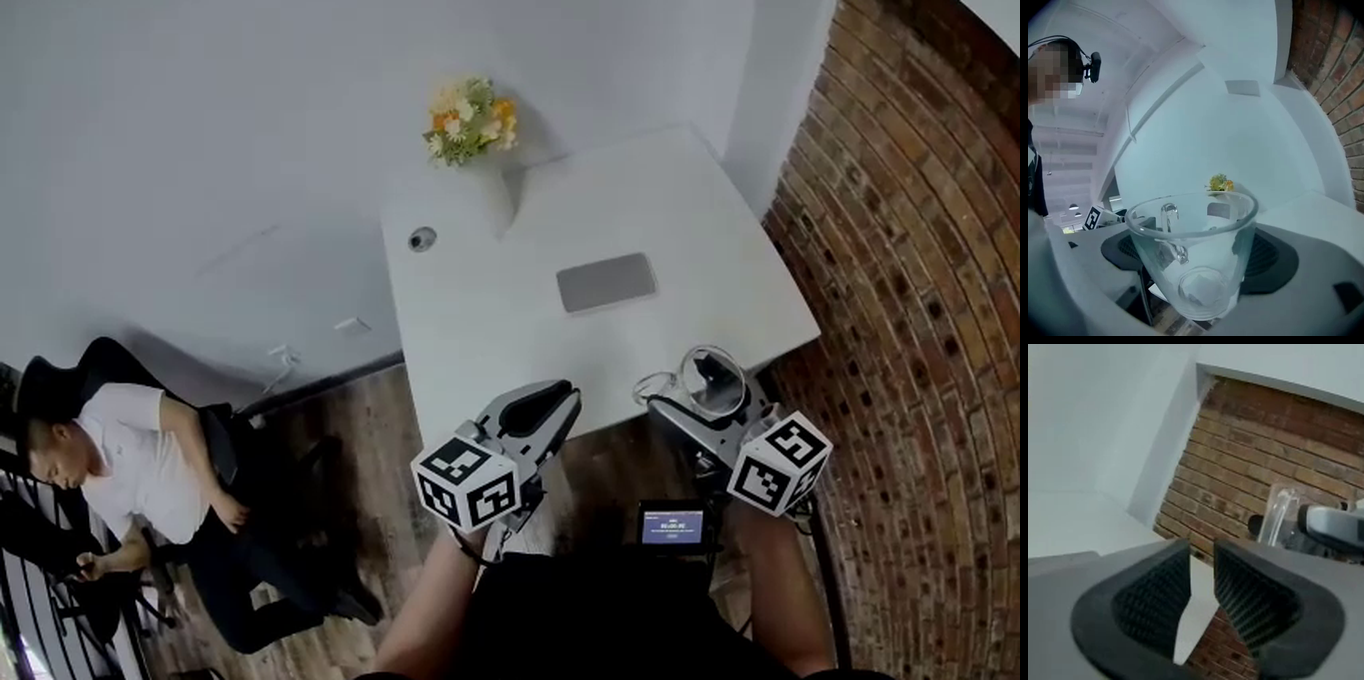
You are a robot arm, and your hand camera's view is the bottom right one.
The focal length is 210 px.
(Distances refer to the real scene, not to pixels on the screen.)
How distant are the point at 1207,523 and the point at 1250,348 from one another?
0.711m

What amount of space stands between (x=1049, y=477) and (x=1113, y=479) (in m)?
0.248

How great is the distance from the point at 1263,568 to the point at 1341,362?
775 mm

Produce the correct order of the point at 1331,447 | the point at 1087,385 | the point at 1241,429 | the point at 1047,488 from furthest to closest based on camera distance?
the point at 1241,429
the point at 1331,447
the point at 1047,488
the point at 1087,385

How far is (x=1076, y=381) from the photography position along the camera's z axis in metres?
0.472

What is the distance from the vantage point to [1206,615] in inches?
18.04

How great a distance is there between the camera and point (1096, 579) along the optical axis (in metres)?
0.079

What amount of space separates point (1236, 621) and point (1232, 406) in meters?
0.841

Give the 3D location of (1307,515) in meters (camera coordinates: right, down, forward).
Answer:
(0.085, 0.006, 0.152)

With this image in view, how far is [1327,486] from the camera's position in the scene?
2.234ft

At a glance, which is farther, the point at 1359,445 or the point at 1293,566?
the point at 1359,445

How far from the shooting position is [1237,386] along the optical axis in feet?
2.477

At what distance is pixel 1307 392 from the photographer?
56.7cm

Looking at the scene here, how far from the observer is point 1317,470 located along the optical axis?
68.8 cm

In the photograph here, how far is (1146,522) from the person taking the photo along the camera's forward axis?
0.923 meters

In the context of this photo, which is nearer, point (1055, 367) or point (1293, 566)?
point (1293, 566)

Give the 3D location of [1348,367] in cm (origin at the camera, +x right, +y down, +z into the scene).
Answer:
(51.4, -43.6, 46.4)

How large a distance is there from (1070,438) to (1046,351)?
0.274 metres

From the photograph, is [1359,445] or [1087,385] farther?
[1359,445]

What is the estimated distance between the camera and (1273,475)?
75.1cm

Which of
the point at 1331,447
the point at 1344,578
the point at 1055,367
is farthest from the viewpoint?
the point at 1331,447

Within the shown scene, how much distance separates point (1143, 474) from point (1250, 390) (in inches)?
22.02

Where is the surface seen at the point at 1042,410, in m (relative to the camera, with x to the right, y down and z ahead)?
(-0.428, -0.246, 0.442)
